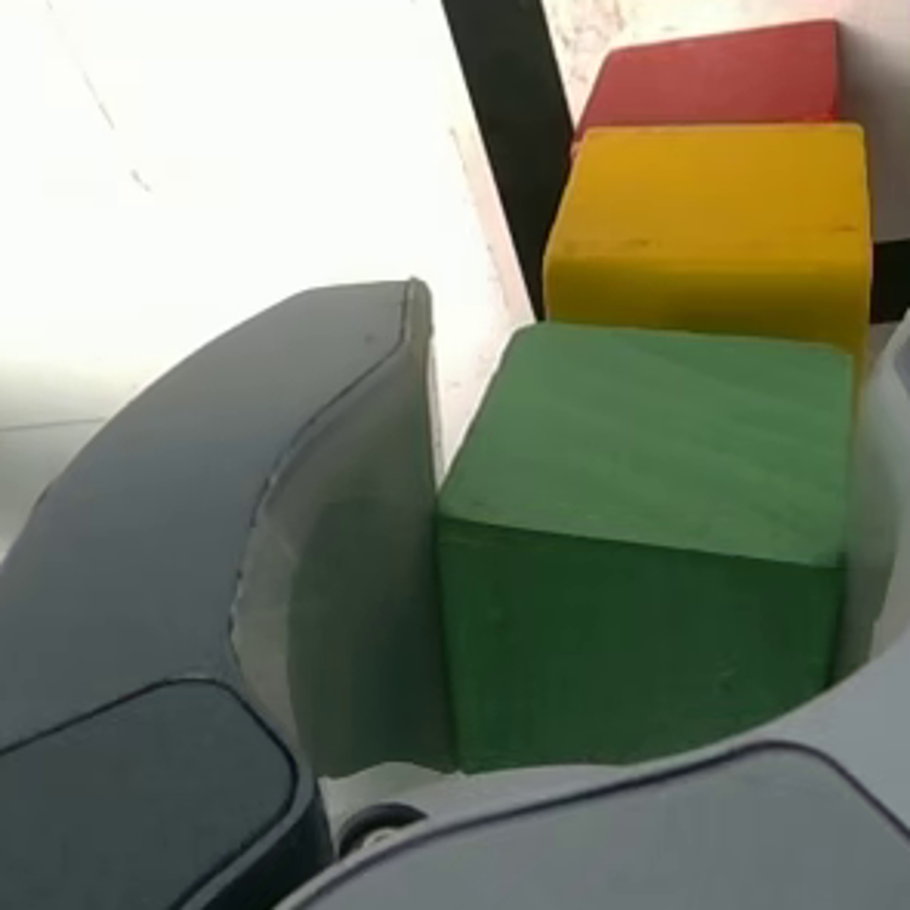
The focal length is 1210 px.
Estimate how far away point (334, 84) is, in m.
0.235
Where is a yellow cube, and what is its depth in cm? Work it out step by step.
Location: (785, 263)
Edges: (563, 202), (872, 245)
Size in the image = √((872 − 563)² + (245 − 202)²) = 312 px
True size ≈ 3.9 cm
Distance = focal length × true size / size in the image = 1210 × 3.9 / 312 = 15.1 cm
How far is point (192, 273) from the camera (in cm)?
27.2
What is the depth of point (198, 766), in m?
0.070
